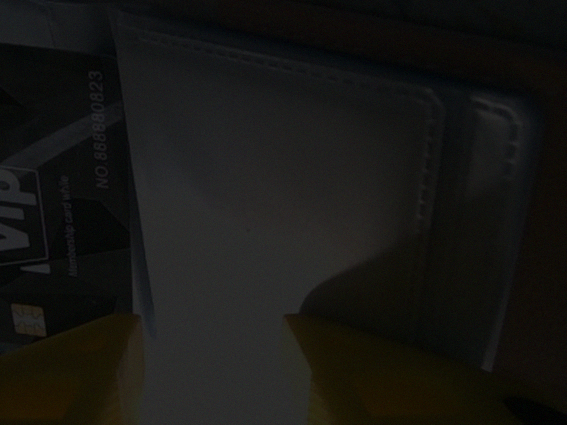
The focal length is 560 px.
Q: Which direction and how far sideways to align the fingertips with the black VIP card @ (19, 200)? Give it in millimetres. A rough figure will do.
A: left 42 mm
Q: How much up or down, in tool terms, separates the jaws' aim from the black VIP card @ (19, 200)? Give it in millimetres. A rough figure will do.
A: up 5 mm
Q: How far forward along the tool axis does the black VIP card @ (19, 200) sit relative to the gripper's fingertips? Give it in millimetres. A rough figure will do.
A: 34 mm
